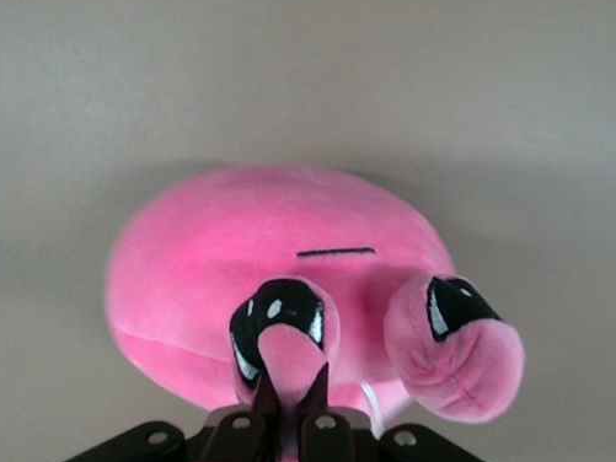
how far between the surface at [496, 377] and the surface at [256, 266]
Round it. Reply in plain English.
Going straight from the surface at [496, 377] to the surface at [256, 266] covers 11 cm.

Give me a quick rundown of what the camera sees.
A pink plush with two stubby eye stalks and a thin stitched line for a mouth is lying on a plain greyish surface. A black gripper reaches in from the bottom edge, with its jaws at one of the eye stalks. Nothing else stands out around it.

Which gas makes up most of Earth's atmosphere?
Nitrogen makes up most of it, at about 78 percent.

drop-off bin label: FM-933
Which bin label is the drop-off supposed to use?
The drop-off bin label is FM-933.

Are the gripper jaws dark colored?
Yes, the gripper jaws are black.

